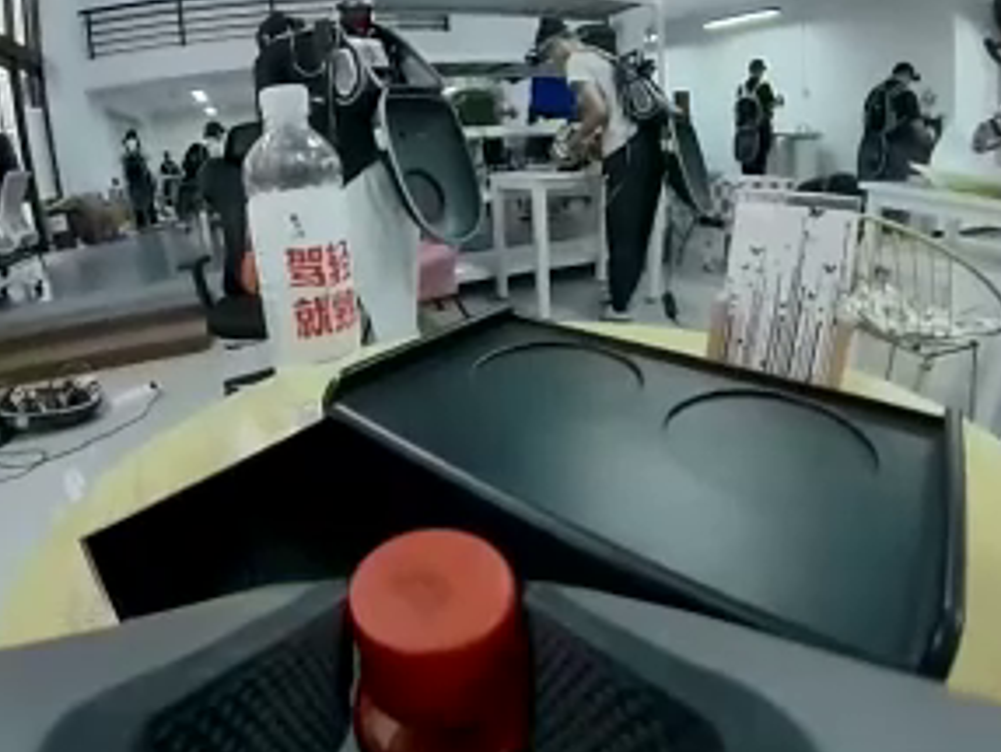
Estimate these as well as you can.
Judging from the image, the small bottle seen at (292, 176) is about 17 cm long.
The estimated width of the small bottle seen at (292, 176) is 6 cm.
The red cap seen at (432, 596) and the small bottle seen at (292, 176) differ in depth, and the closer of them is the red cap.
